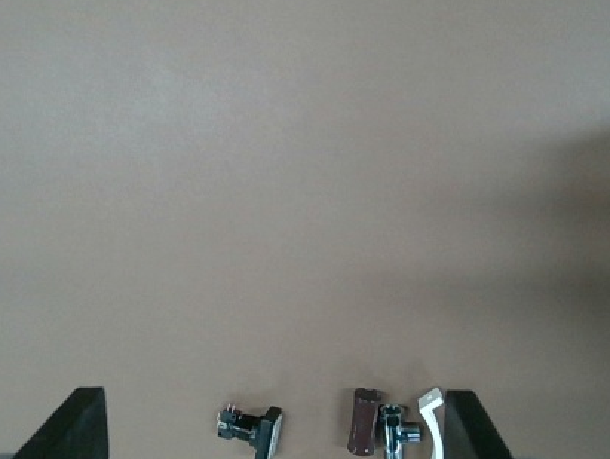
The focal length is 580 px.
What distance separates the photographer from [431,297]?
594 mm

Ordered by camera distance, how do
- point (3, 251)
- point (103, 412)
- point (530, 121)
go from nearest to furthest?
point (103, 412), point (530, 121), point (3, 251)

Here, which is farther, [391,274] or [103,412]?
[391,274]

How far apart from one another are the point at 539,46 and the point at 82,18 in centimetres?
46.0

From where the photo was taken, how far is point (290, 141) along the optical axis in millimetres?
582

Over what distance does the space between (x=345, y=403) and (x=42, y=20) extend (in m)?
0.507

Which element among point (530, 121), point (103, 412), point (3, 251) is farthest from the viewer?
point (3, 251)

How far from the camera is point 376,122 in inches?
22.59

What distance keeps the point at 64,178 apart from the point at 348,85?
31.1 centimetres

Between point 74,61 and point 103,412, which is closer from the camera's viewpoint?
point 103,412

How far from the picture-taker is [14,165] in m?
0.604

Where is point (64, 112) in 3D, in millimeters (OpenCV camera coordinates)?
(-249, -122, 593)

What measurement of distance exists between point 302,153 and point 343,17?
0.465 feet

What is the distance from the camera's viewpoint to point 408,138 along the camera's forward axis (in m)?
0.574

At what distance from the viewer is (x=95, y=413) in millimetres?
147

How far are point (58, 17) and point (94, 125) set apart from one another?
0.379 ft

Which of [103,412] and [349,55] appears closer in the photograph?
[103,412]

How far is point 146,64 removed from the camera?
0.581m

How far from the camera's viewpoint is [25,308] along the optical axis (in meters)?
0.625

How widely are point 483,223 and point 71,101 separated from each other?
1.444 feet

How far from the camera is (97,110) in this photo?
59.1cm

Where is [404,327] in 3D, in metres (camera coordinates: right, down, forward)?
(0.103, 0.101, 0.600)

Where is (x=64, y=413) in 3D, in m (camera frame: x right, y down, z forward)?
(-0.057, 0.043, 0.137)
